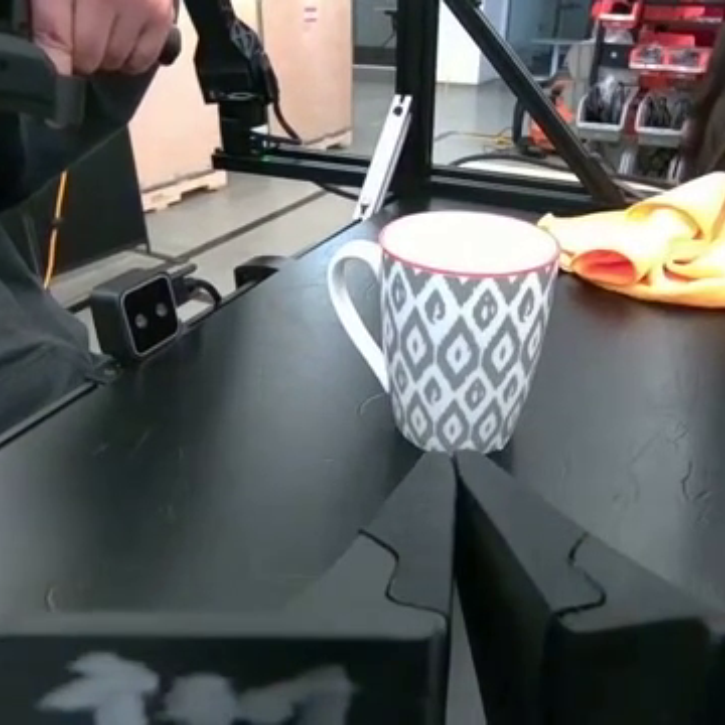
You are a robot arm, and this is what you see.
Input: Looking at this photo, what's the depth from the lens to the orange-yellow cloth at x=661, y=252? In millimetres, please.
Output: About 521 millimetres from the camera.
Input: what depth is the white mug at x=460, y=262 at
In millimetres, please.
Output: That's 283 millimetres.
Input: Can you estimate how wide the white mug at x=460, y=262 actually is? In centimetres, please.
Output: My estimate is 10.8 centimetres.
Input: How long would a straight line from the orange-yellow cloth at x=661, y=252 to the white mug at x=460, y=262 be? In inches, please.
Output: They're about 12.1 inches apart.
